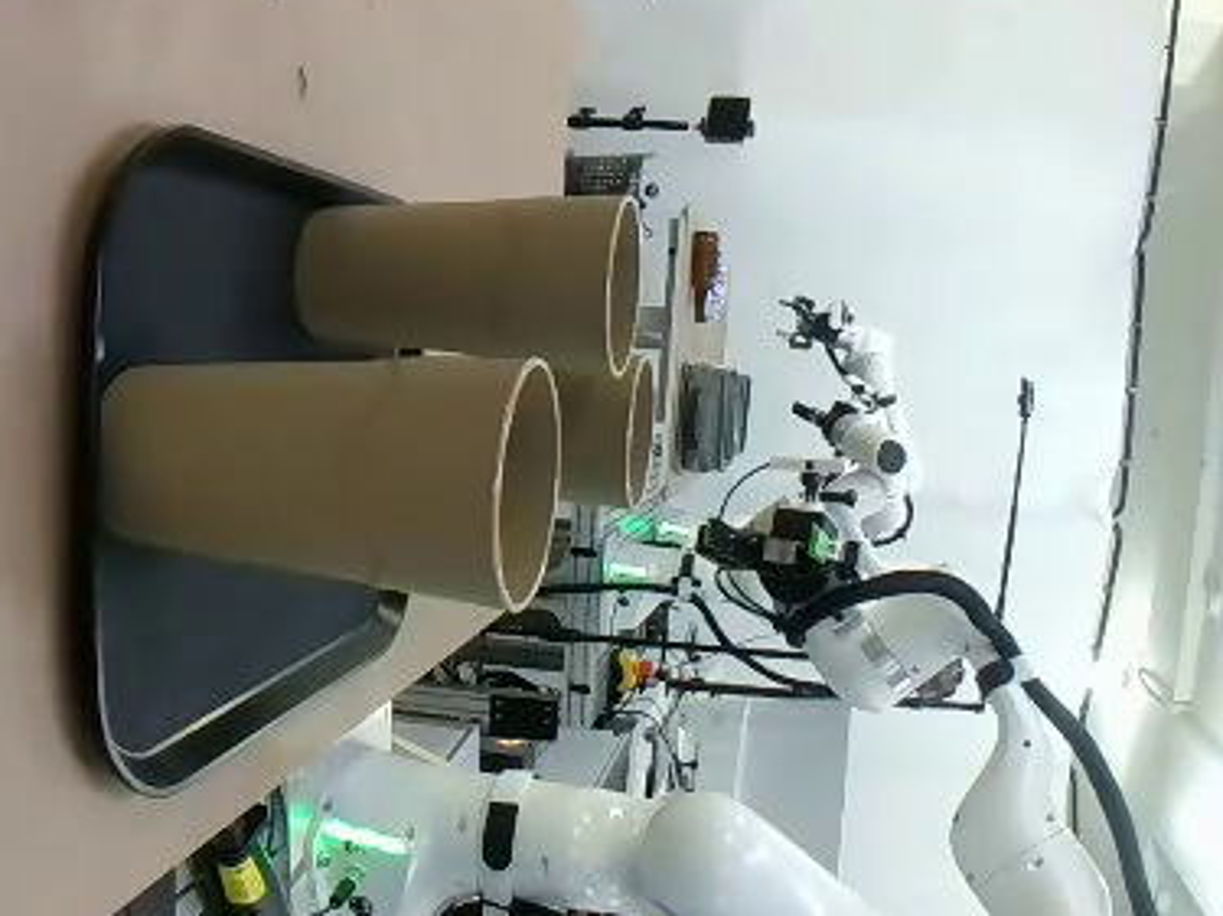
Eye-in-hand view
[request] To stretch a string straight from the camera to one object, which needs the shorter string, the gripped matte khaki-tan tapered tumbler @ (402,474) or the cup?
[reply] the gripped matte khaki-tan tapered tumbler
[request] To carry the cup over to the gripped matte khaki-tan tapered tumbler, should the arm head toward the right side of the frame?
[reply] no
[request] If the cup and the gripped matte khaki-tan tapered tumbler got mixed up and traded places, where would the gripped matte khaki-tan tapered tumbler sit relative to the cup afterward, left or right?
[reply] right
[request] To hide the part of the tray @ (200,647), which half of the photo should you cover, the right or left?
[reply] left
